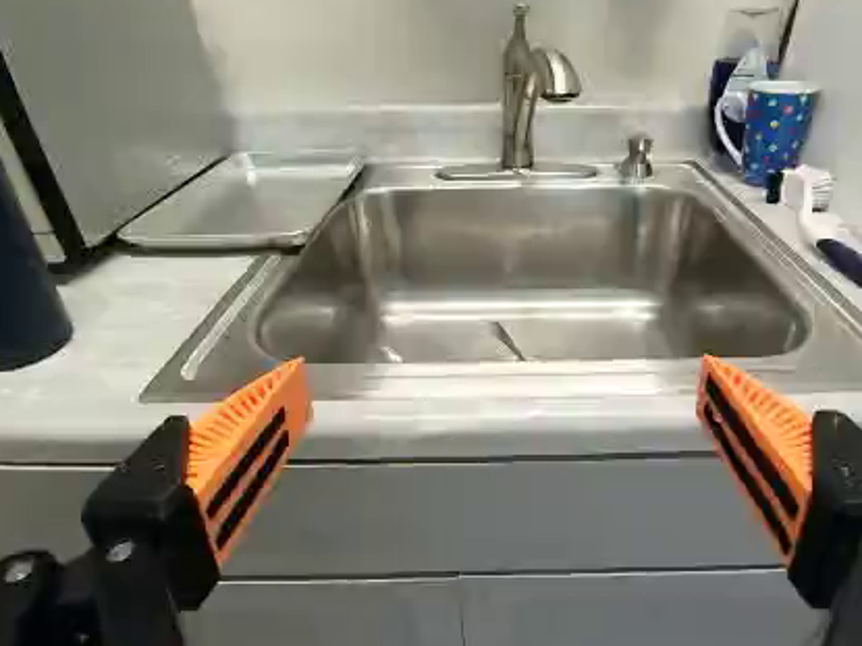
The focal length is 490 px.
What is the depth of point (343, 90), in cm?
83.2
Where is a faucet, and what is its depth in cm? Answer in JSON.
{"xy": [536, 73], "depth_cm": 58.9}
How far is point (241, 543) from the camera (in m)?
0.42
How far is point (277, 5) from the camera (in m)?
0.77
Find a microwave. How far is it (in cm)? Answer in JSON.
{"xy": [52, 57], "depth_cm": 47.6}
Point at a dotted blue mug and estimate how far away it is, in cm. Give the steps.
Pixel: (782, 104)
Opposite edges: (760, 186), (786, 81)
Size in the image = √((786 - 760)² + (186 - 81)²) = 108 px
True size ≈ 14.6 cm
Distance = focal length × true size / size in the image = 490 × 14.6 / 108 = 66.2 cm
